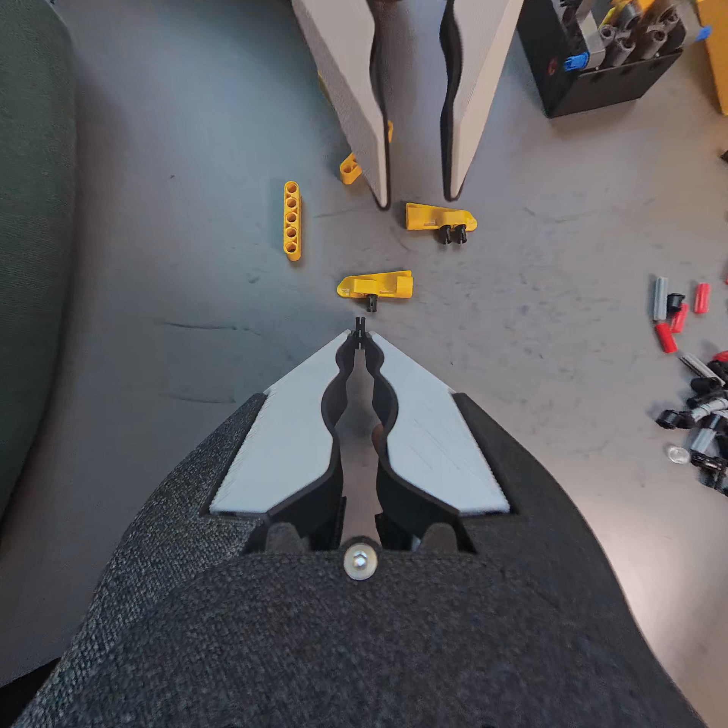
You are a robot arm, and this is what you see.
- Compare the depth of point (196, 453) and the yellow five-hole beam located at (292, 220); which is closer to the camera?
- Point (196, 453) is closest.
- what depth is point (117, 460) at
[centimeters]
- It's about 14.9 centimeters away.
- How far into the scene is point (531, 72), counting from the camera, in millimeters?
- Maybe 178 millimeters.
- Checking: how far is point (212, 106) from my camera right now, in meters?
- Estimated at 0.169 meters.
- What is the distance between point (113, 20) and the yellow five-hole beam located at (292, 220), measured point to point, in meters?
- My estimate is 0.156 meters.
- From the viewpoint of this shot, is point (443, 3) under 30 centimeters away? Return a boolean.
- true
